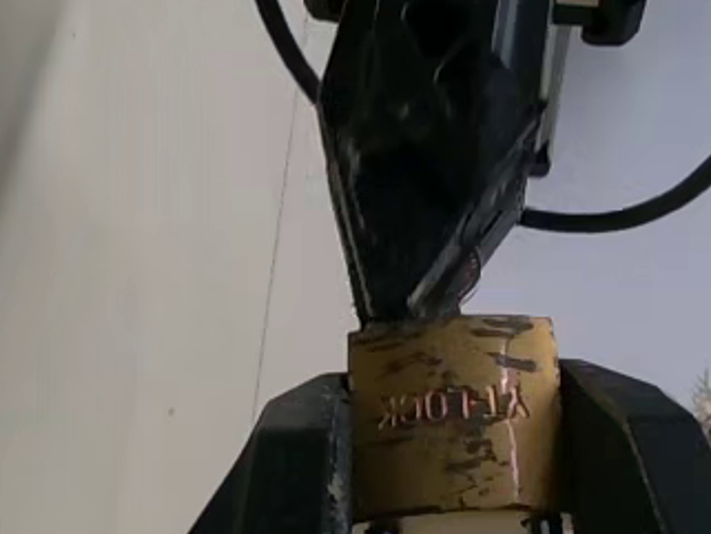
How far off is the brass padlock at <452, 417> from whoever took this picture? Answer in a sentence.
The camera is 9.0 cm from the brass padlock at <452, 417>.
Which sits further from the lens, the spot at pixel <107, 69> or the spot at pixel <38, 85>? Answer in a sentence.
That would be the spot at pixel <107, 69>.
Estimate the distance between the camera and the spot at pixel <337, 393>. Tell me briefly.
Roughly 9.3 cm from the viewpoint.
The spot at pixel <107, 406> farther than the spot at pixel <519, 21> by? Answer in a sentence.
The spot at pixel <107, 406> is 17.5 cm farther back.
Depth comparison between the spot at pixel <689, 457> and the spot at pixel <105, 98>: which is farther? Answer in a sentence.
My answer is the spot at pixel <105, 98>.
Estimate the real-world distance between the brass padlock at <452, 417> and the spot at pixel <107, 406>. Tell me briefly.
About 21.7 cm, straight-line.
